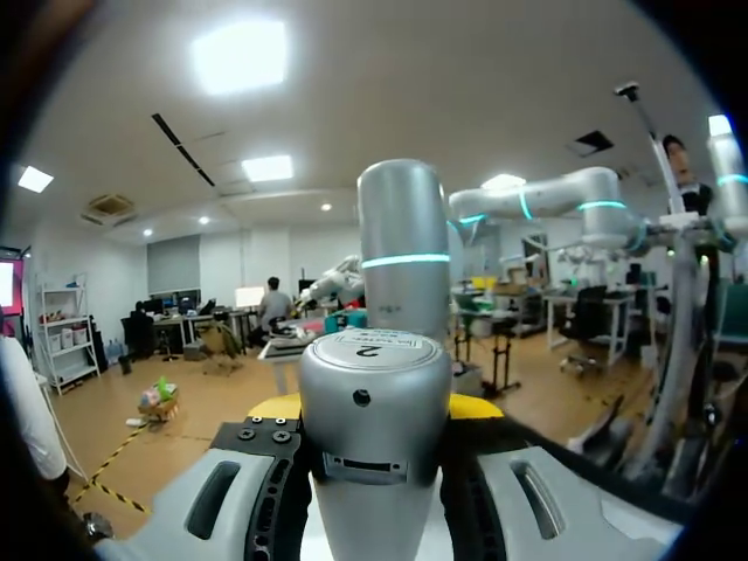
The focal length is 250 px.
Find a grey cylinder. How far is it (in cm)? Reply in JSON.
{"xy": [401, 201], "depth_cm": 23.4}
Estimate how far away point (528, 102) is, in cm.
145.8
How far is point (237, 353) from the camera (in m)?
3.040
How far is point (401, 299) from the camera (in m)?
0.237
